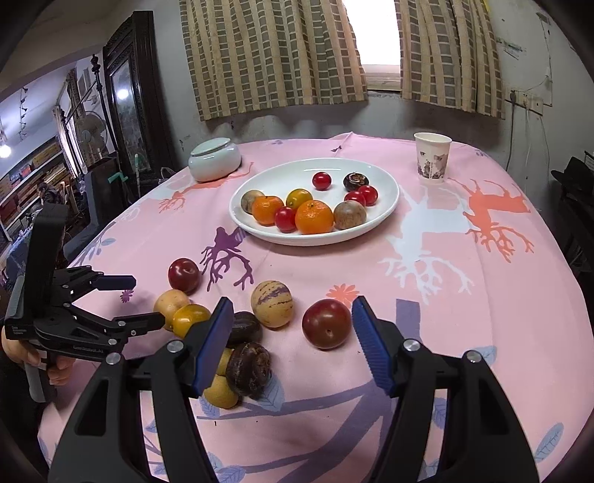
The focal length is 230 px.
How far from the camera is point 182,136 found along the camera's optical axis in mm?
1332

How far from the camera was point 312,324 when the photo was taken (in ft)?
0.545

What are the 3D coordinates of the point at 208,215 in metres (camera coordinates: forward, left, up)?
(0.377, 0.149, 0.048)

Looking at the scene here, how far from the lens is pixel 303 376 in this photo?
0.520 feet

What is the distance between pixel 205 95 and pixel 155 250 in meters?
1.128

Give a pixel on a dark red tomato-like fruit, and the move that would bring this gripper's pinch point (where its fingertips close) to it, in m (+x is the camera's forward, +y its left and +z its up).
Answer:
(327, 323), offset (0.032, -0.024, -0.023)

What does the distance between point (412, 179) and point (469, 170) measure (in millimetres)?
167

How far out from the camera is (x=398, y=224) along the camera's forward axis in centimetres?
27.7

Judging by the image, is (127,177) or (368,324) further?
(127,177)

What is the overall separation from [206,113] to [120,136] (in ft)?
2.881

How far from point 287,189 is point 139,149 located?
4.877 feet

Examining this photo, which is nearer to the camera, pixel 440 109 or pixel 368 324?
pixel 368 324

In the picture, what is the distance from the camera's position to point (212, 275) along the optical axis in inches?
10.11

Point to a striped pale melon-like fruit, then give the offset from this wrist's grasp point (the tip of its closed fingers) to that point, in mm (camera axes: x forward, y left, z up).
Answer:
[271,304], offset (51, 19, -13)

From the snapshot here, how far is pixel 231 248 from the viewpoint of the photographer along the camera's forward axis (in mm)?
292

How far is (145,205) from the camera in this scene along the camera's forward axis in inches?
18.75

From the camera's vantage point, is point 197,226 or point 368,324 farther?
point 197,226

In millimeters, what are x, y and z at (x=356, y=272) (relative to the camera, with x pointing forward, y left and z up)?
(232, -65, -31)

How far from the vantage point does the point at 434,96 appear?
2.044ft
